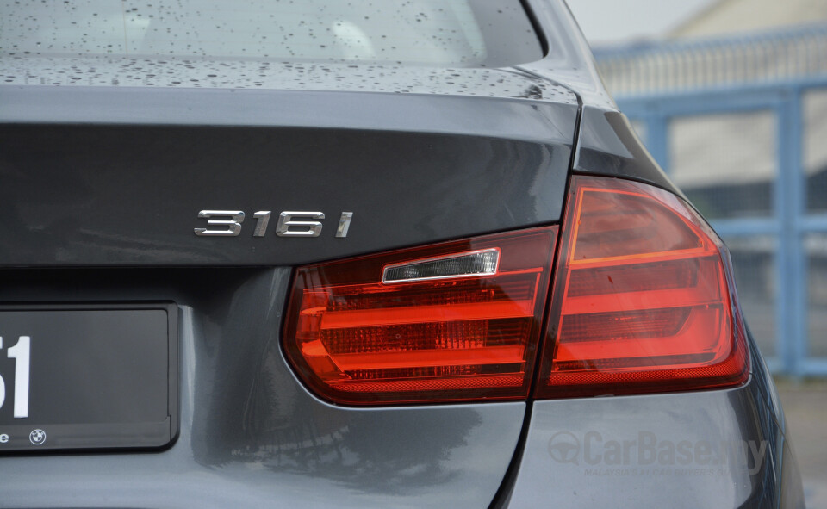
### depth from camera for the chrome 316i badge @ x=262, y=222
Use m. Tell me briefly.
1.181 m, roughly.

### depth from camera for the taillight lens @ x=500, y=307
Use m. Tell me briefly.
1.214 m, roughly.

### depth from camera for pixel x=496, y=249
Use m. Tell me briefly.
1.205 m, roughly.

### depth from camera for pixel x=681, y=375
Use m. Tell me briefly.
1.226 m, roughly.

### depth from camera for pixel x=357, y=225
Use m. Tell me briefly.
1.190 m, roughly.

